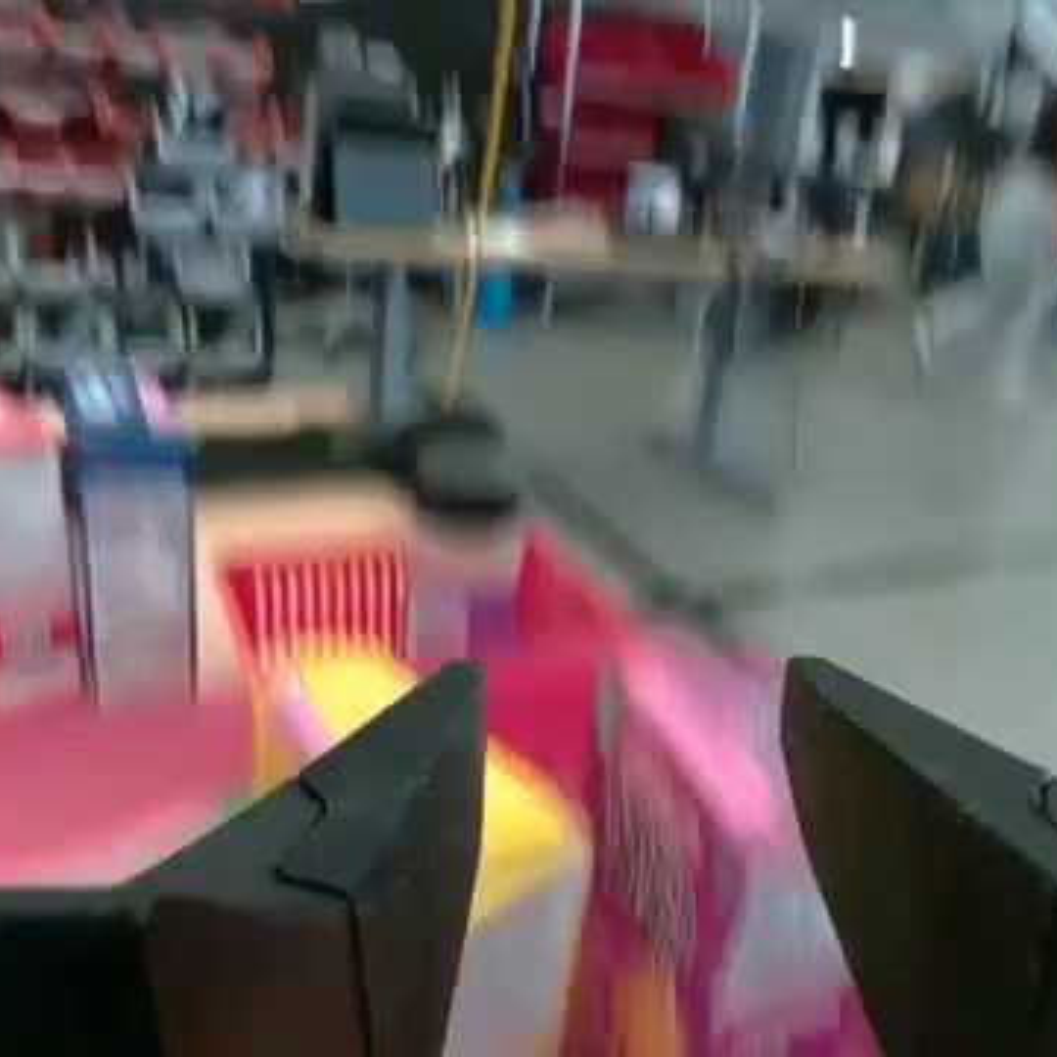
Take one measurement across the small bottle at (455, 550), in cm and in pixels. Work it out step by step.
Real span ≈ 4.4 cm
Edges: (412, 549), (521, 553)
Span in pixels = sqrt((521 - 412)^2 + (553 - 549)^2) = 109 px
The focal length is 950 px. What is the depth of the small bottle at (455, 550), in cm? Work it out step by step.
Distance = focal length * real span / span in pixels = 950 * 4.4 / 109 = 38.3 cm
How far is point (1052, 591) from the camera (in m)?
2.66
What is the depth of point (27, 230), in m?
1.91
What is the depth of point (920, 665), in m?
2.21
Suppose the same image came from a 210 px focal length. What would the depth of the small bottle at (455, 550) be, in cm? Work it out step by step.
Distance = focal length * real span / span in pixels = 210 * 4.4 / 109 = 8.5 cm
